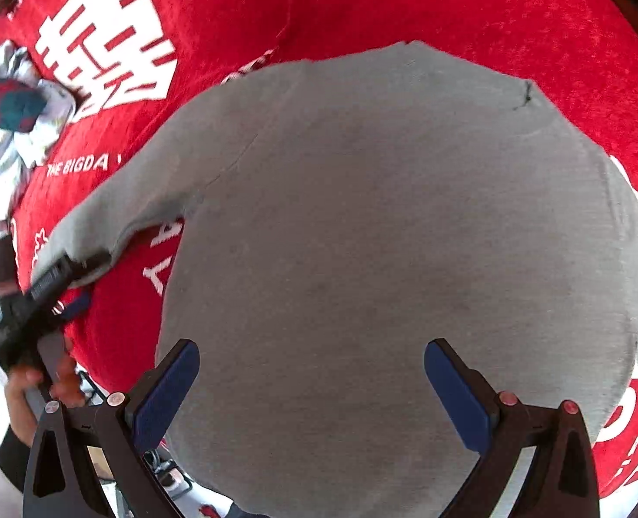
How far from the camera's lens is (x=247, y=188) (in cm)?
18.6

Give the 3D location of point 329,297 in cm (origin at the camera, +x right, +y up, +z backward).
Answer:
(0.7, -2.4, -16.6)

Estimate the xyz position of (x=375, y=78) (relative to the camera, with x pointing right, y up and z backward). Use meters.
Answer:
(0.050, 0.158, -0.191)

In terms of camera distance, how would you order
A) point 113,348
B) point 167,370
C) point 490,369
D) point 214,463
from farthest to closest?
point 113,348, point 214,463, point 490,369, point 167,370

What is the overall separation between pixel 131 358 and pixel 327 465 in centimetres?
21.2

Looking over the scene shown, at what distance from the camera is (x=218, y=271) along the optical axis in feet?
0.602

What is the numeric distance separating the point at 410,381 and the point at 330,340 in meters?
0.058

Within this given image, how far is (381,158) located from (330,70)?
0.368 feet

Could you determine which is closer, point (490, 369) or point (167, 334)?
point (490, 369)

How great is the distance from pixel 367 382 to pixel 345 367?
0.017m

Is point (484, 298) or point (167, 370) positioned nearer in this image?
point (167, 370)

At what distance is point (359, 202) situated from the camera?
6.80 inches

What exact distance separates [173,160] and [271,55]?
0.163 metres

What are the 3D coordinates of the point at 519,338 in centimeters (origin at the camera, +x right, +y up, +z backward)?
(13.3, -5.2, -13.4)

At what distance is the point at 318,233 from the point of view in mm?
173

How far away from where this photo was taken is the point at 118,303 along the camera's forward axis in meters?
0.222

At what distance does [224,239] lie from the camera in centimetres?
18.4

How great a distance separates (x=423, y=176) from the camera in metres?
0.168

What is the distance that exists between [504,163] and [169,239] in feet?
0.931

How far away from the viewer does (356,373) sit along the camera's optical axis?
6.11 inches

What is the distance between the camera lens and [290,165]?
185 mm

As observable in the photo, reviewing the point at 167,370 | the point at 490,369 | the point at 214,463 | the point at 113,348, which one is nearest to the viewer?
the point at 167,370
